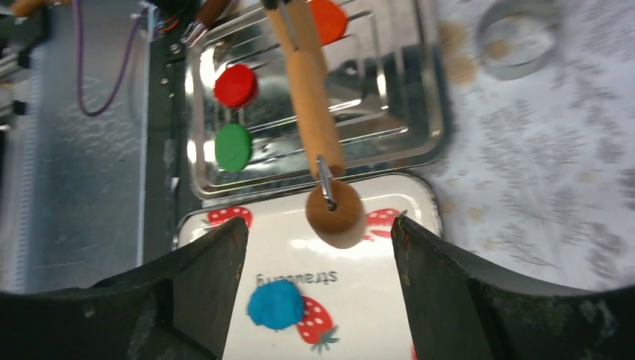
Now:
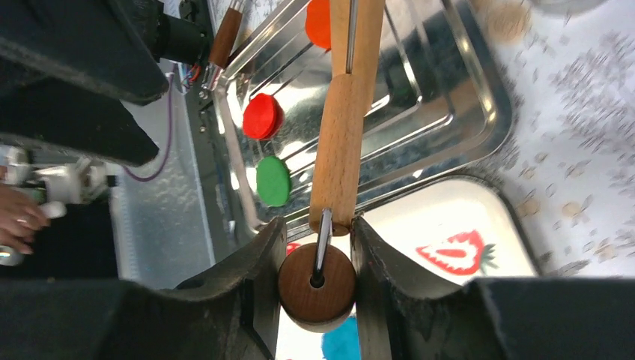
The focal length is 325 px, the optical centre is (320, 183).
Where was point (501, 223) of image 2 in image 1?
[425, 216]
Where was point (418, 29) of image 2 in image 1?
[396, 53]
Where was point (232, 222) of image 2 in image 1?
[176, 179]
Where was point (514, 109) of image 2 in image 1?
[451, 134]
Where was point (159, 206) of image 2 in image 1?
[84, 148]
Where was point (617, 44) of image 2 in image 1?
[523, 107]
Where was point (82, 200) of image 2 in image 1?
out of view
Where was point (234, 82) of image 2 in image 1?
[212, 46]
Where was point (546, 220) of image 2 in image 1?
[456, 218]
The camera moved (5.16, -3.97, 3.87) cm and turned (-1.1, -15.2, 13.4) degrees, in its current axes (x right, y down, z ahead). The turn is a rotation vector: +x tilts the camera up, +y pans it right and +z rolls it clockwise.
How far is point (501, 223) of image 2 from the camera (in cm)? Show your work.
Same point in image 1: (425, 216)
Lens distortion: small
Corrected for the turn = (425, 216) rotated by (1.1, 15.2, -13.4) degrees = (536, 174)
Parallax in y = 174 − 223 = -49 px
Pixels from centre = 174 − 183 = -9 px
Depth = (focal length × move down − pixels from centre × move ahead) ÷ parallax = (325 × (-3.97) − (-9) × 3.87) ÷ (-49) = (-1290.25 − (-34.83)) ÷ (-49) = -1255.42 ÷ (-49) = 25.6 cm
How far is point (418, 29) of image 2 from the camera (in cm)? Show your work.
Same point in image 1: (396, 53)
Lens distortion: small
Corrected for the turn = (396, 53) rotated by (1.1, 15.2, -13.4) degrees = (457, 7)
Parallax in x = 457 − 418 = 39 px
Pixels from centre = 457 − 320 = 137 px
Depth = (focal length × move right − pixels from centre × move ahead) ÷ parallax = (325 × 5.16 − 137 × 3.87) ÷ 39 = (1677 − 530.19) ÷ 39 = 1146.81 ÷ 39 = 29.4 cm
